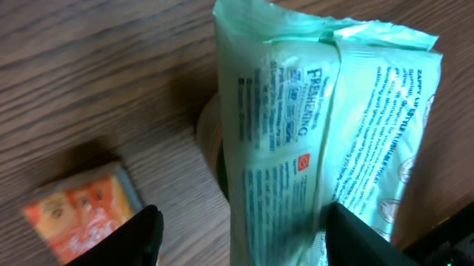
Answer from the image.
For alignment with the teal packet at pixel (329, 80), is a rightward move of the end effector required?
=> Yes
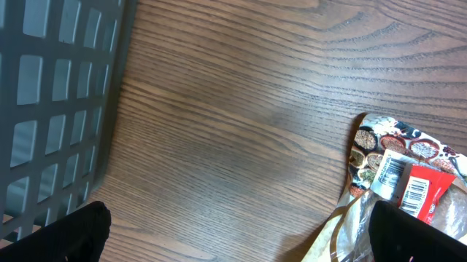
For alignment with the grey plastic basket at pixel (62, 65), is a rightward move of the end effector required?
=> No
